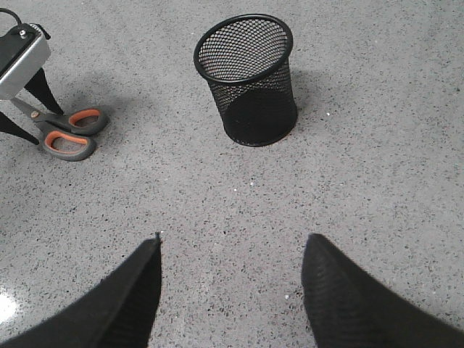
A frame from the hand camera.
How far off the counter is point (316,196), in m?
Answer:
0.000 m
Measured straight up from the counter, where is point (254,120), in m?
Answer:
0.037 m
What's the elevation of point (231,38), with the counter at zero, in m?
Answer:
0.081 m
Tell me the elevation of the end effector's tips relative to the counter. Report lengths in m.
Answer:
0.183 m
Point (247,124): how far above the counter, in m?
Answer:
0.033 m
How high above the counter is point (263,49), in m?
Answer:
0.061 m
